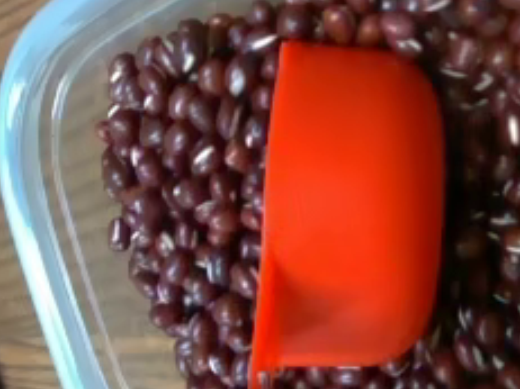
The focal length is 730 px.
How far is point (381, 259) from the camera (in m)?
0.118
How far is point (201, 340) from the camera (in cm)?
15.6
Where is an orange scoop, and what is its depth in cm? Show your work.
Pixel: (356, 129)
Opposite edges: (264, 240), (439, 254)
Apparent span = √((439 − 264)² + (254 − 240)²) = 176 px
Actual span ≈ 3.0 cm
Depth = focal length × actual span / apparent span = 730 × 3.0 / 176 = 12.4 cm
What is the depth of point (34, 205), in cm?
16.0
